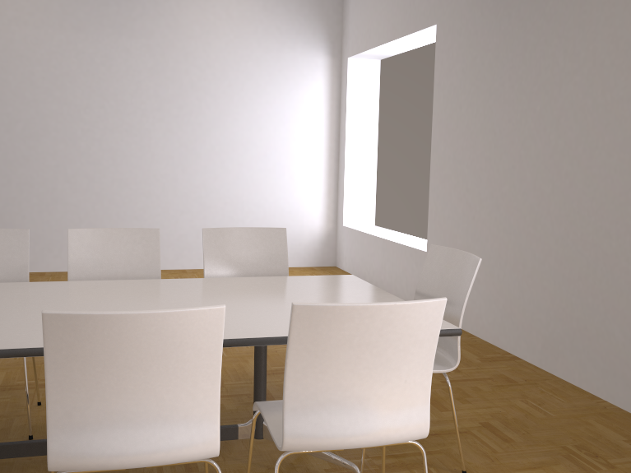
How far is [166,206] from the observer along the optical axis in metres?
8.23

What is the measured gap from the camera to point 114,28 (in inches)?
310

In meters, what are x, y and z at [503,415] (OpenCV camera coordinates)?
(0.99, 0.94, 3.84)

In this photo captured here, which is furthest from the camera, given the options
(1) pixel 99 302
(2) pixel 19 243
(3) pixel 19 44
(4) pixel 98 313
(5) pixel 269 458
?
(3) pixel 19 44

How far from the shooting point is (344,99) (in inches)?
336

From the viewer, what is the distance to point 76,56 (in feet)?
25.6

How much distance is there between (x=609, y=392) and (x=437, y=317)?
2.40 meters

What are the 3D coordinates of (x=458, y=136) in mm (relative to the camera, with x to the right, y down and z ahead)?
(1133, -795, 5806)

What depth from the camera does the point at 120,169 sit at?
8042 mm

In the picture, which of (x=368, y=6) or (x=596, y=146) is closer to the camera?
(x=596, y=146)

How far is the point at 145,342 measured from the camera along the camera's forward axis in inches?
75.7

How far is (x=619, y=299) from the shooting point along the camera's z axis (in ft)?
13.2

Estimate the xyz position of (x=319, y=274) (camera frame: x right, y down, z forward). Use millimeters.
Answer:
(46, 429, 8255)

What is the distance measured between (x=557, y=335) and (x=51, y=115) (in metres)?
5.73

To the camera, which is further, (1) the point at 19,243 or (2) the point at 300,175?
(2) the point at 300,175

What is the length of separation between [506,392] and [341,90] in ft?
17.1

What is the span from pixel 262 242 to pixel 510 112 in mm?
2121

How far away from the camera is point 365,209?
28.4 ft

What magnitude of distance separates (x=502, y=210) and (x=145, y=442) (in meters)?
3.73

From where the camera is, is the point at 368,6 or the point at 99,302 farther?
the point at 368,6

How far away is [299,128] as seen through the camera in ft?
28.1

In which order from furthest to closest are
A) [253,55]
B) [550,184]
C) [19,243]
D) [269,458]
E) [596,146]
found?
[253,55], [550,184], [596,146], [19,243], [269,458]

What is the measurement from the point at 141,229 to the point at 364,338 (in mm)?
2125
